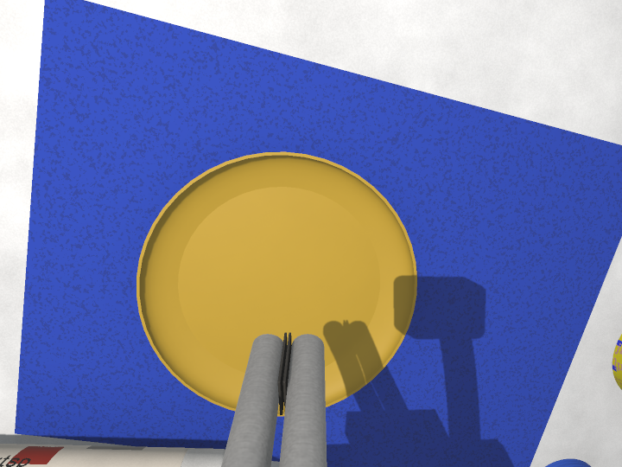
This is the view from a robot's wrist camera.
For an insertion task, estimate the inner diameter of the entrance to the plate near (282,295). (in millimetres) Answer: About 143 mm.
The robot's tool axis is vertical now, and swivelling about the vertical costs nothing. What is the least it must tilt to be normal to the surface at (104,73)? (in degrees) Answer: About 0°.
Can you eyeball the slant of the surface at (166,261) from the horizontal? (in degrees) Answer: About 20°.
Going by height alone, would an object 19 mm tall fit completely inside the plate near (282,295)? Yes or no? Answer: No.
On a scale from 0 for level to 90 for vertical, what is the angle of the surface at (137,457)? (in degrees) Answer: About 77°.
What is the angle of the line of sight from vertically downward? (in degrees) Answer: About 13°.
